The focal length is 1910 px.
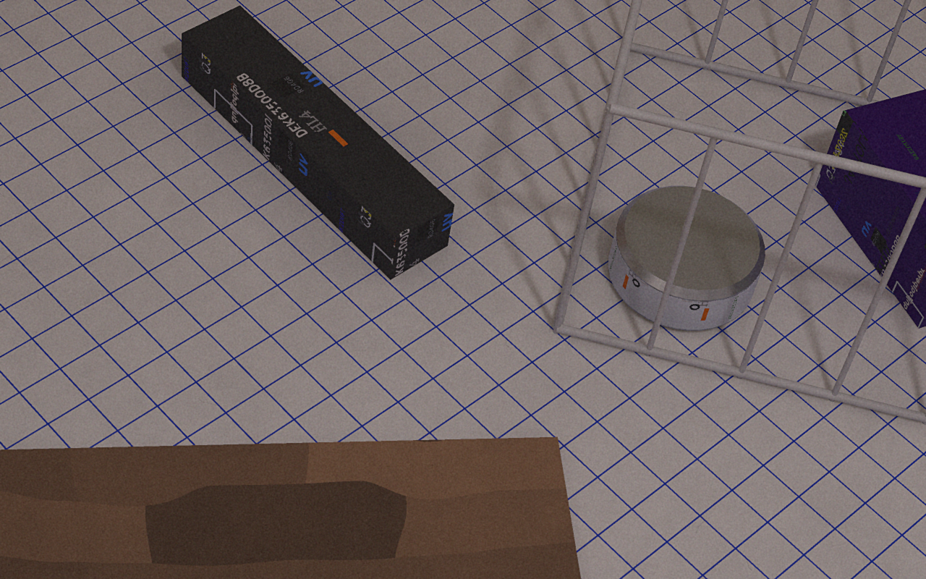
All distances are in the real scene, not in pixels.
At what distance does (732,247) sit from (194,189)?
308mm

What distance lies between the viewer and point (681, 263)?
105.4 cm

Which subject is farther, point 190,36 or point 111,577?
point 190,36

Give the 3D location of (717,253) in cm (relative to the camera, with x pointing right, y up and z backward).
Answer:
(14.2, 2.0, -106.1)

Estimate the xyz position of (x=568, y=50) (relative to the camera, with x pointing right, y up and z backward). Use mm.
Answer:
(67, 151, -1204)

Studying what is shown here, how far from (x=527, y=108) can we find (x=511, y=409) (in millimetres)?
229

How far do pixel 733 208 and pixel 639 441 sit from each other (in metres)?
0.156

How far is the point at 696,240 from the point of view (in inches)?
41.96

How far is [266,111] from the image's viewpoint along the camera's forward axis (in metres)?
1.089

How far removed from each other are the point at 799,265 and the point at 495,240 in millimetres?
178

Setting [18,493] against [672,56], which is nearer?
[18,493]

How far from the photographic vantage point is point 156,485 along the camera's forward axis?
3.156 feet

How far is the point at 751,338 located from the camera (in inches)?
40.36

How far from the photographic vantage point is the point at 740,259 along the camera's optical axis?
106.1 centimetres

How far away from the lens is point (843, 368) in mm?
1027

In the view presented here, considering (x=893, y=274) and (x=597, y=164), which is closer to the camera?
(x=597, y=164)

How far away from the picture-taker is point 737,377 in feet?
3.449

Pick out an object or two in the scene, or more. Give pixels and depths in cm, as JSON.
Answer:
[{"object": "box", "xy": [317, 142], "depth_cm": 107.8}]
